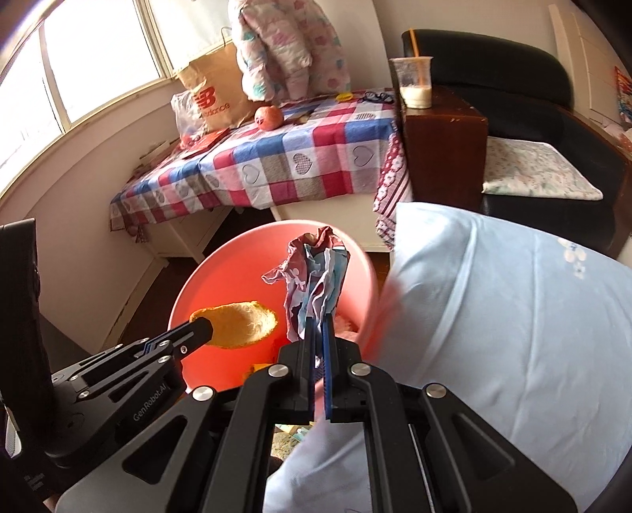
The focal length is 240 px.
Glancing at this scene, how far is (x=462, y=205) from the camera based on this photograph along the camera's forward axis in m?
0.490

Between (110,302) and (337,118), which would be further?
(110,302)

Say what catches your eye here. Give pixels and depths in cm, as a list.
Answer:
- crumpled wrapper (314, 279): 14.1 cm
- bin (221, 292): 30.5 cm
- counter (513, 316): 17.2 cm

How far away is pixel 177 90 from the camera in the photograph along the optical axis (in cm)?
107.7

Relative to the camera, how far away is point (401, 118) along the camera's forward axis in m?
0.450

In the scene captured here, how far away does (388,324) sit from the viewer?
202 millimetres

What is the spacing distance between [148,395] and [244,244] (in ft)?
0.818

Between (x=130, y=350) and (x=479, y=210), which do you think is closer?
(x=130, y=350)

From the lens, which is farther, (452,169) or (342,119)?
(342,119)

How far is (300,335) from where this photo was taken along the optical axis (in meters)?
0.138

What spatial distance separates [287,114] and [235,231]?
756mm

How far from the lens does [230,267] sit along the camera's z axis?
308mm

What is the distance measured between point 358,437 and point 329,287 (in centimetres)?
12.3

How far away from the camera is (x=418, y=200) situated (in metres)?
0.521

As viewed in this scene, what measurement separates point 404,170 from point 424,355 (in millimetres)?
423

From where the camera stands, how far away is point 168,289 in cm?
109.3

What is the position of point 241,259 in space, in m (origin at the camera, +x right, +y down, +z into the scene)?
(-0.099, -0.001, 0.311)

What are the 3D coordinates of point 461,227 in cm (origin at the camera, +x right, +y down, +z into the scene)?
(16.3, -3.7, 24.0)
